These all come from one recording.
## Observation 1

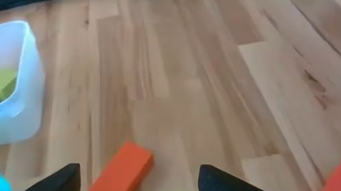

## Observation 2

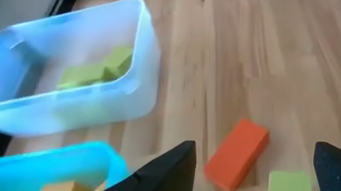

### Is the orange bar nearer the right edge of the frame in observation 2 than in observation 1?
yes

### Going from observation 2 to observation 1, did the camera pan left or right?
right

